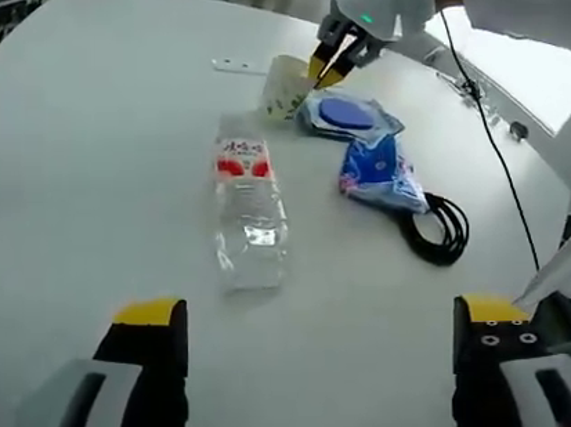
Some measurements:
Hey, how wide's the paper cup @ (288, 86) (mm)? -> Probably around 54 mm.
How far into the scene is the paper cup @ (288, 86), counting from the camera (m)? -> The paper cup @ (288, 86) sits about 0.339 m away.
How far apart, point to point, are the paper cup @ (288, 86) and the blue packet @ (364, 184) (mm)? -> About 149 mm, straight-line.
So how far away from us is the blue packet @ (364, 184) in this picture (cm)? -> Close to 34.4 cm.
